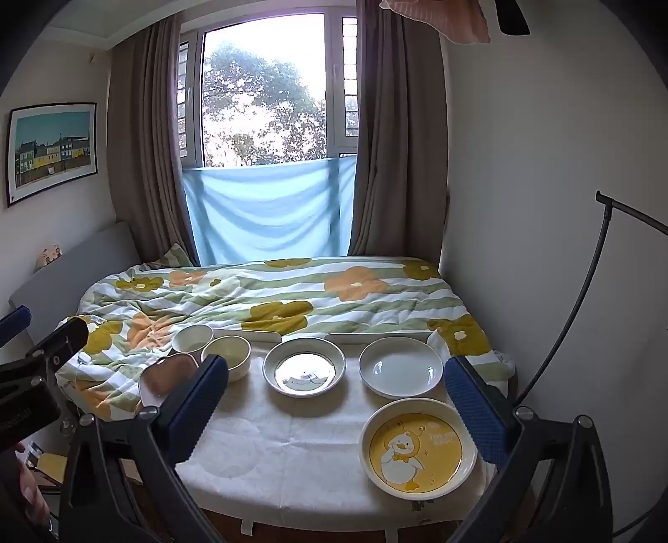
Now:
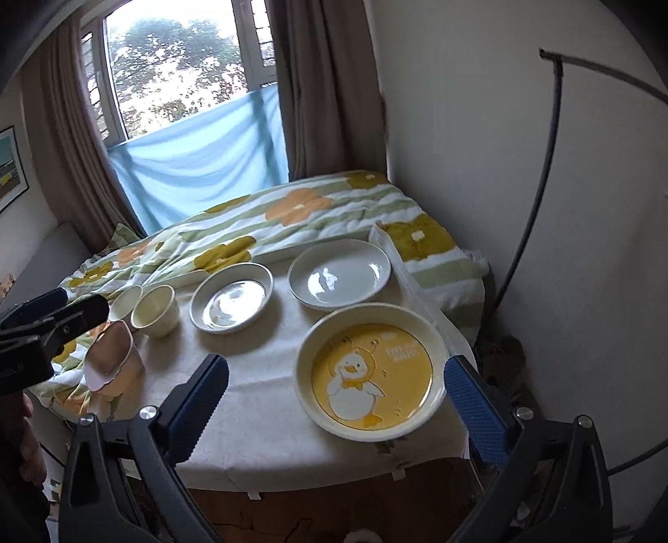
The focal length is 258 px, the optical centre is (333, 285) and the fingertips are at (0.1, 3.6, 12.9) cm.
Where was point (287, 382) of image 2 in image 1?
[347, 448]
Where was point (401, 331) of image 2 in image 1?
[444, 422]
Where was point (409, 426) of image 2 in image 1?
[438, 493]
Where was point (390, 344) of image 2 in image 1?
[434, 431]
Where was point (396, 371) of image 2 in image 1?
[435, 452]
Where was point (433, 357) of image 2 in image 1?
[464, 445]
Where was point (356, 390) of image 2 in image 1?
[403, 462]
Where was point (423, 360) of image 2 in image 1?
[456, 447]
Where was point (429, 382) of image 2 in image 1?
[458, 463]
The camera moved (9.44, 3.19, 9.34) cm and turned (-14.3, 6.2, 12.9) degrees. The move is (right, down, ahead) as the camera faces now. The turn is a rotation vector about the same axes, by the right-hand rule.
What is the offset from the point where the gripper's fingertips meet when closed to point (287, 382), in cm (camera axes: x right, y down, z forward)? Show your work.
In image 1: (347, 448)
Lens distortion: too large to triangulate
Depth ~ 33.8 cm
Right of the camera ~ -6.4 cm
Down from the camera ~ 13.5 cm
Offset = (right, down, depth) - fingertips = (-6.4, 13.5, 33.8) - (0.1, 3.6, 12.9) = (-6.5, 9.9, 20.9) cm
If I closed now, would that point be between the fingertips? no
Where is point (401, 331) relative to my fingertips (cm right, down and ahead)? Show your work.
In image 1: (444, 422)
Lens distortion: too large to triangulate
Depth ~ 35.5 cm
Right of the camera ~ 9.7 cm
Down from the camera ~ 6.5 cm
Offset = (right, down, depth) - fingertips = (9.7, 6.5, 35.5) - (0.1, 3.6, 12.9) = (9.6, 2.9, 22.6) cm
If I closed now, would that point be between the fingertips? no
